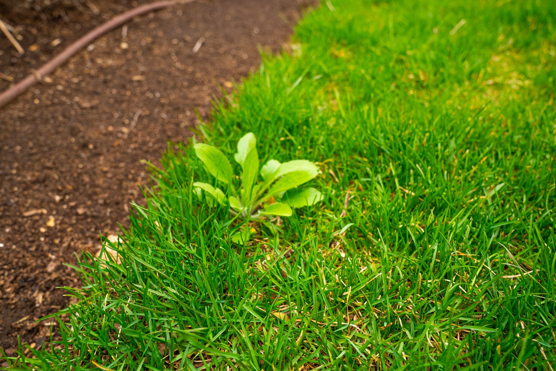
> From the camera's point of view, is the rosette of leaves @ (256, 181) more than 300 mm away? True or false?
true
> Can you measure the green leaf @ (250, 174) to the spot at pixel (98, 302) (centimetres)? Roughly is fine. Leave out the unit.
20
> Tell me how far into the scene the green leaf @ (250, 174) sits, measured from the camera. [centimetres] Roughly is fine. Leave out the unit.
43
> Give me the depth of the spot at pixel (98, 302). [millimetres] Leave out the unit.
374
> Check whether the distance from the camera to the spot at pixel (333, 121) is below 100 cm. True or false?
true
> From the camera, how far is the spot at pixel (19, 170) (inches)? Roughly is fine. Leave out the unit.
21
